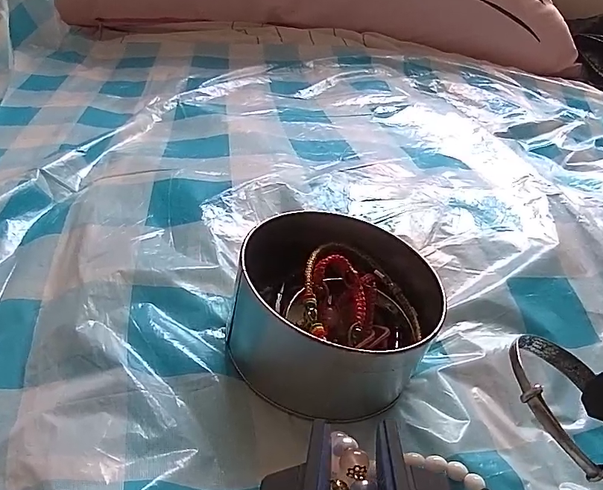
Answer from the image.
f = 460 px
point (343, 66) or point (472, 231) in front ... Point (472, 231)
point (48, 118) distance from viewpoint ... 42.8 cm
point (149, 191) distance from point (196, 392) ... 16.7 cm
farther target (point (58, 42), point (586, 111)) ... Point (586, 111)
